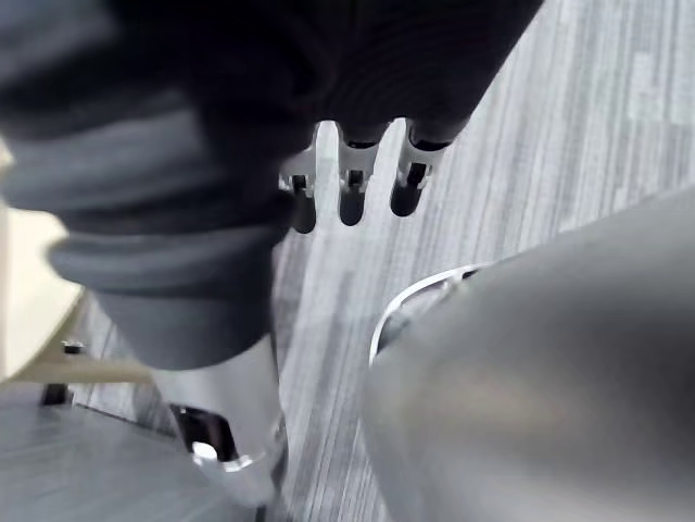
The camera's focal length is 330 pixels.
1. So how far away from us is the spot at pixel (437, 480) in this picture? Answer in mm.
139 millimetres.
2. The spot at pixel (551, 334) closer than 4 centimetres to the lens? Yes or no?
No.
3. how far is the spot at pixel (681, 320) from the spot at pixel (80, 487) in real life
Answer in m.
0.620 metres.
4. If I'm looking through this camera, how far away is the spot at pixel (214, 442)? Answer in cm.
6.9 centimetres.
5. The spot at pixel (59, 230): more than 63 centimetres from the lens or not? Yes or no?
No.
